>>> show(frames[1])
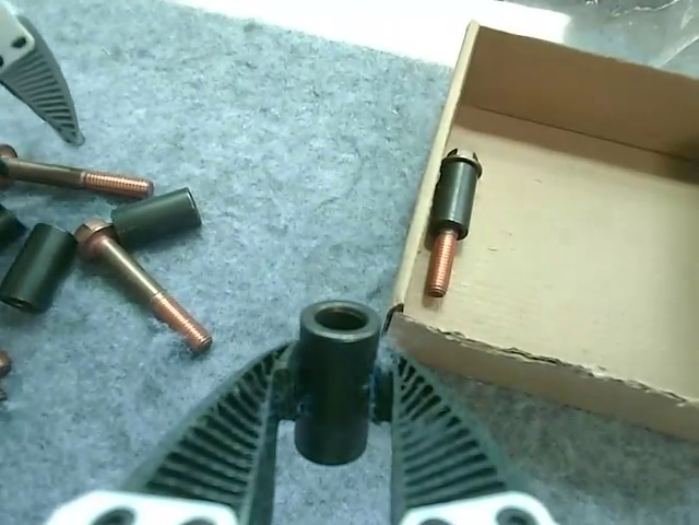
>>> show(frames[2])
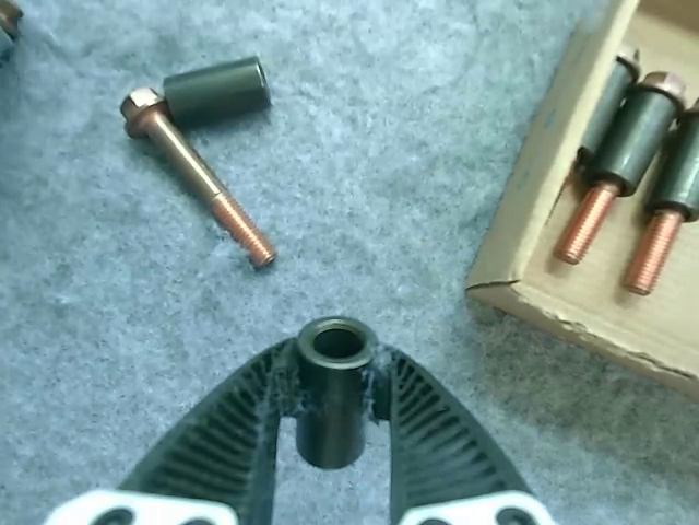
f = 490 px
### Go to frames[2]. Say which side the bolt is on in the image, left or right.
left

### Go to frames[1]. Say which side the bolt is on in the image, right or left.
left

